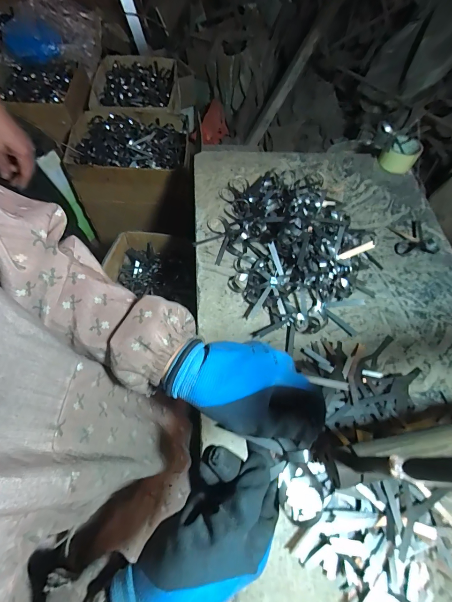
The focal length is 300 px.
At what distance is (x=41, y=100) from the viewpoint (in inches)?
44.95

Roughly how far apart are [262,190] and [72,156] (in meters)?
0.707

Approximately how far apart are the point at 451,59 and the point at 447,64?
22 mm

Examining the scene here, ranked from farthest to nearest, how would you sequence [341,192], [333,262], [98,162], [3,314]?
[98,162], [341,192], [333,262], [3,314]

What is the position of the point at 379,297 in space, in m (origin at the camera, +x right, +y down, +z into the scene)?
(0.299, -0.007, 0.580)

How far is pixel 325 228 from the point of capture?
54.4 centimetres

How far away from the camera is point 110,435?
0.928 ft

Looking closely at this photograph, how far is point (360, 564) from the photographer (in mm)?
360

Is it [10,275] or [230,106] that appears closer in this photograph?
[10,275]

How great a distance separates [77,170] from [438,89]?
5.162ft

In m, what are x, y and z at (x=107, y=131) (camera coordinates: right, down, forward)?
(-0.407, -0.583, 1.026)

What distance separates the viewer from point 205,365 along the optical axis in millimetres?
259

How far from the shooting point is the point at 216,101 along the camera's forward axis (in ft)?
5.399

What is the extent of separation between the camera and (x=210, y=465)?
251 mm

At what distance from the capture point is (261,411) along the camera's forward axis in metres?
0.247

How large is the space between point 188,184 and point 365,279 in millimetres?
779

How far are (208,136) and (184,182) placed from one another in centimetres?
74.2

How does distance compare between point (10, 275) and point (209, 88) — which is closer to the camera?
point (10, 275)

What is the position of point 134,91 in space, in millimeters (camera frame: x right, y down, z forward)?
(-361, -831, 1181)

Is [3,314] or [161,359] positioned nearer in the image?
[3,314]

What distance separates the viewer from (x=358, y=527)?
37.0 cm

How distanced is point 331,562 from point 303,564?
35 millimetres

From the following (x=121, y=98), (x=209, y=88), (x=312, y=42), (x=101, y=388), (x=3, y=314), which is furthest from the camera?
(x=209, y=88)
